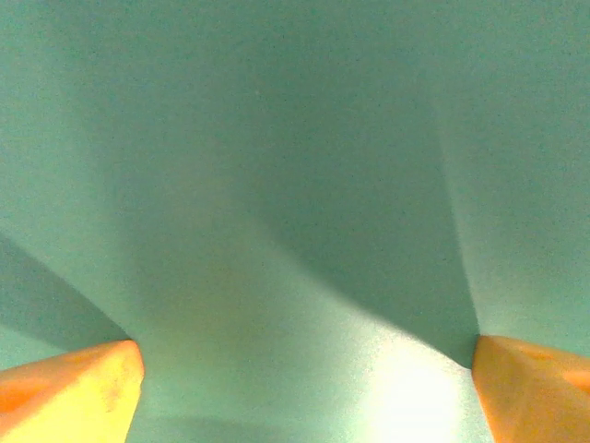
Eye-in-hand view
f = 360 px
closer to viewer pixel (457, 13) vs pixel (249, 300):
pixel (457, 13)
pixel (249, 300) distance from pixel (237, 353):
0.016 m
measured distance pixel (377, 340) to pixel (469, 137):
0.051 m
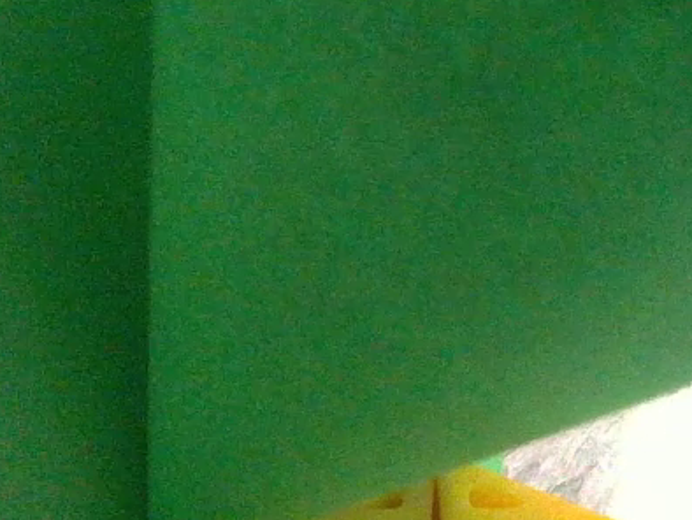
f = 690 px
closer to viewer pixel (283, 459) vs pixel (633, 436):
pixel (283, 459)
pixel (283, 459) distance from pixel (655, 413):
0.233 m
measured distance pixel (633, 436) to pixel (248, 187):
0.223 m
